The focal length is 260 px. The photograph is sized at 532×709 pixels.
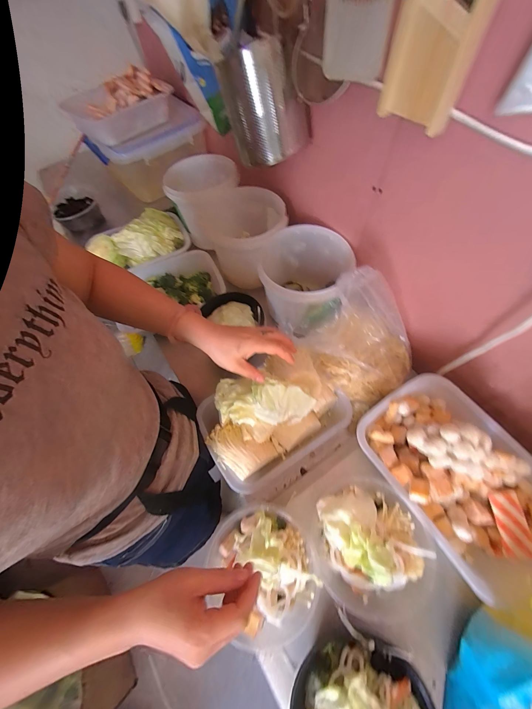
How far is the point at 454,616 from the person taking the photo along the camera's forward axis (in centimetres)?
39.5

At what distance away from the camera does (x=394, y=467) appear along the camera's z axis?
414 mm

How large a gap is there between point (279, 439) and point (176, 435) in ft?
0.68

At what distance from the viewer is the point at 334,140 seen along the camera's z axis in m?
0.52

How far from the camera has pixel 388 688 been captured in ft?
1.02

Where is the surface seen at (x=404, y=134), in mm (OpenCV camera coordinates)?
(200, -317, 381)

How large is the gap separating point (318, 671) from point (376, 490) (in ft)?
0.78

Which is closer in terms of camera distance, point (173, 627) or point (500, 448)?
point (173, 627)

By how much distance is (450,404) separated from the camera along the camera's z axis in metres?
0.48

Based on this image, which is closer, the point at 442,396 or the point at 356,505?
the point at 356,505

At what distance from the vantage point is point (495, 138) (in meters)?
0.30

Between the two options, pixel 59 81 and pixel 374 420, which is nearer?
pixel 374 420

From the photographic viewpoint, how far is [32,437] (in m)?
0.21

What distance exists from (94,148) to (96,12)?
52.0cm

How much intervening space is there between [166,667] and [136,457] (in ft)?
4.69

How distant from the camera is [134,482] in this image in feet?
1.18

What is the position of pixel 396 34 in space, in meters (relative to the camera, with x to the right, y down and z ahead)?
(0.165, -0.403, 0.333)

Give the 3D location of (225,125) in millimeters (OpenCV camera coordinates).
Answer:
(-87, -495, 572)

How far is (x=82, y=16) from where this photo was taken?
0.94 m

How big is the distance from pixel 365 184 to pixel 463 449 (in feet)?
1.59

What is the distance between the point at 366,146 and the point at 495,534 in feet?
2.18

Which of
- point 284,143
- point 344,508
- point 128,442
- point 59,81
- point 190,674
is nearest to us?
point 128,442

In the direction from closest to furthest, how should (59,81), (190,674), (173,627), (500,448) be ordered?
(173,627), (500,448), (59,81), (190,674)
